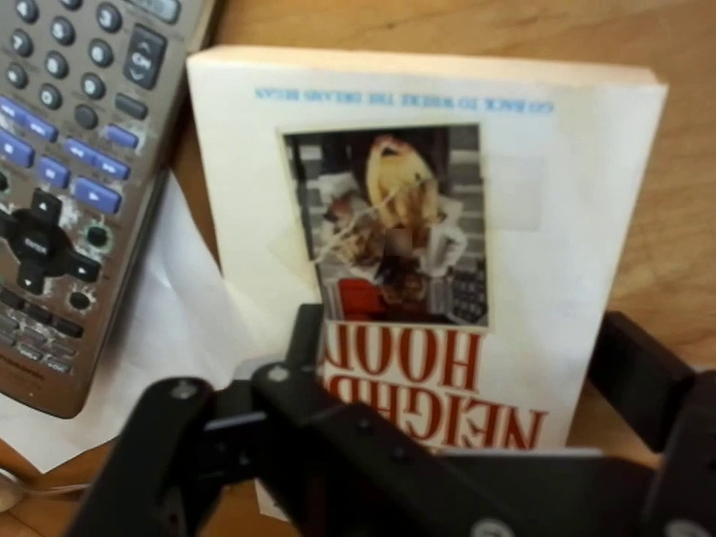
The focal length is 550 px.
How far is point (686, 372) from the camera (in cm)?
12.3
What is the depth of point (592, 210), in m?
0.122
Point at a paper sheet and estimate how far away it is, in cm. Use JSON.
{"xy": [180, 333], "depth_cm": 20.7}
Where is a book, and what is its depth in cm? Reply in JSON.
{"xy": [426, 177], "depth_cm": 12.7}
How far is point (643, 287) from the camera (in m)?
0.152
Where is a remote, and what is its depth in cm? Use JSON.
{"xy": [88, 90], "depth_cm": 13.9}
